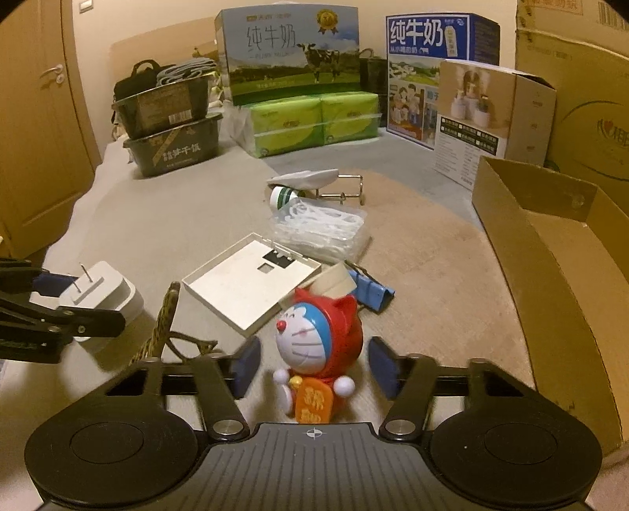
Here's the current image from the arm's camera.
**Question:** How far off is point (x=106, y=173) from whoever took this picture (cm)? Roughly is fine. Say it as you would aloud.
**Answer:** Fifty-eight centimetres

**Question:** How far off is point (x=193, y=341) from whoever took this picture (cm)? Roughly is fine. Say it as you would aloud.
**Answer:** Seventeen centimetres

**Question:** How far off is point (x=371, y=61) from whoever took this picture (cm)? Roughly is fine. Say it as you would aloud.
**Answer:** Fifty-two centimetres

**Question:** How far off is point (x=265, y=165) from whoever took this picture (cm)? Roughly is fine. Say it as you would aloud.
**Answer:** Forty-six centimetres

